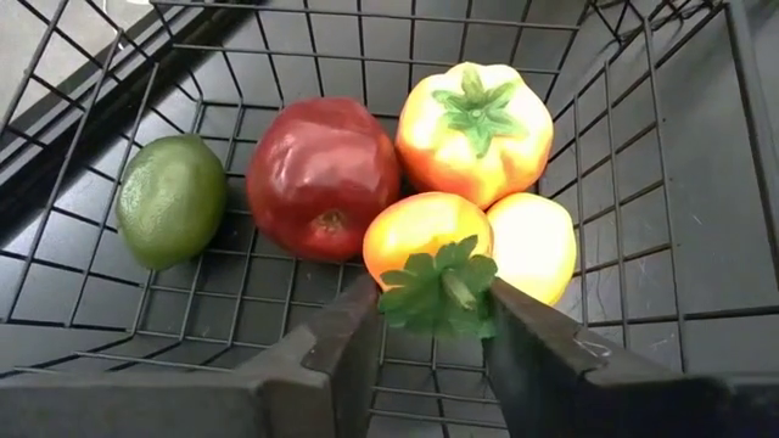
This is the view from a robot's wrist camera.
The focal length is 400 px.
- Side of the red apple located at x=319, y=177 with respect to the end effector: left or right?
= left
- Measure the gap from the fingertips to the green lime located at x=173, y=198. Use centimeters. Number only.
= 15.0
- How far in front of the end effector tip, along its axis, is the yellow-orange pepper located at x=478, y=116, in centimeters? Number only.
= 9.6
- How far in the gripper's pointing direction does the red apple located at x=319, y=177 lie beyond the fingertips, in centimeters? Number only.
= 7.0
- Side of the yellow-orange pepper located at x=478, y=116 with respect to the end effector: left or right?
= right
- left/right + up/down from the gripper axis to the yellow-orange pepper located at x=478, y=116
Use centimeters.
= 3.0 to the right and 3.9 up
